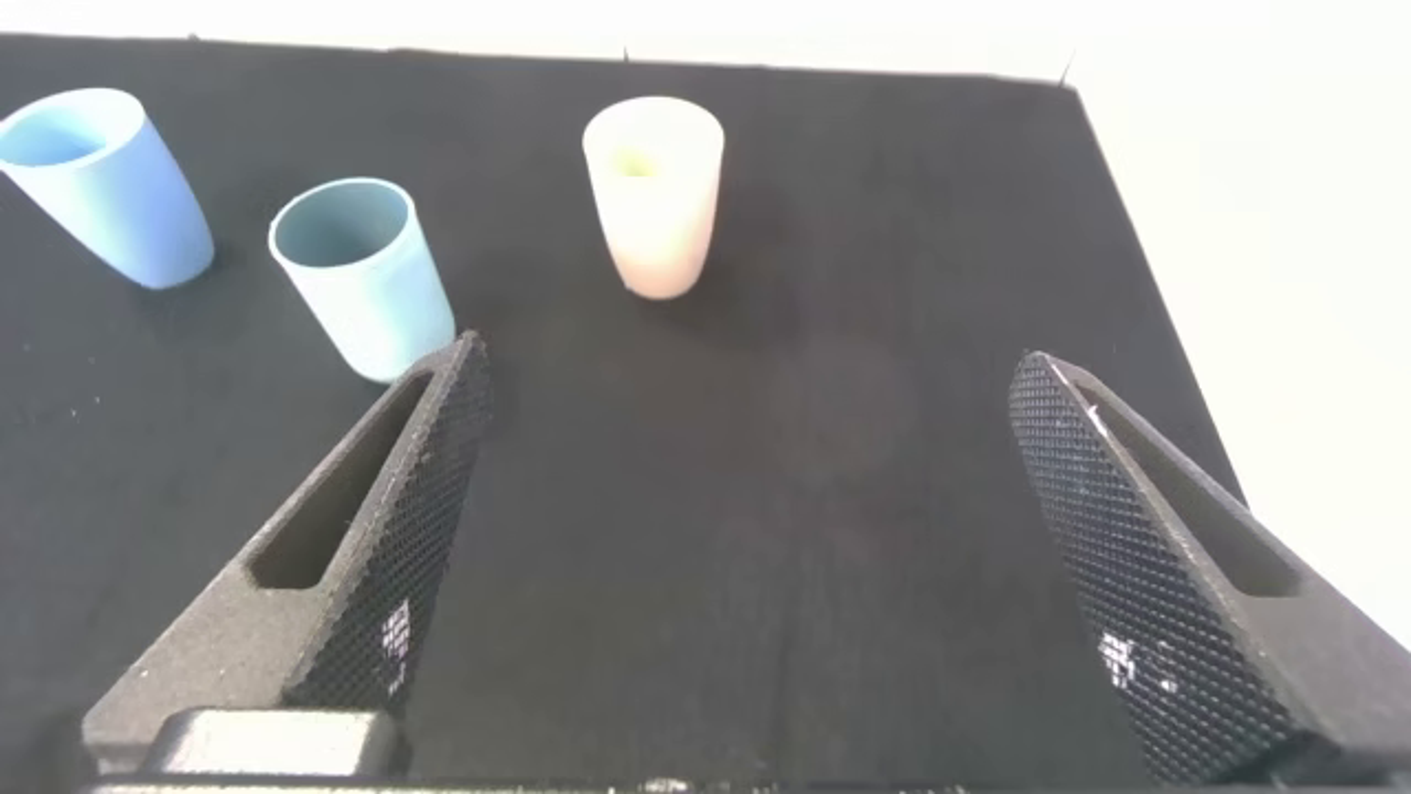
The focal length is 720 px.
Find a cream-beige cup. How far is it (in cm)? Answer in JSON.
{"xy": [658, 188], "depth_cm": 38.8}
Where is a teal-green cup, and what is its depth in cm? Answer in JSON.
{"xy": [362, 270], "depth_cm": 35.1}
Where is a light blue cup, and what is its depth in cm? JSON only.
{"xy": [111, 181], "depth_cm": 40.6}
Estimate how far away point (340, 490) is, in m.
0.10
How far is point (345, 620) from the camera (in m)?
0.08
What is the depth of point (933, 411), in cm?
42.4
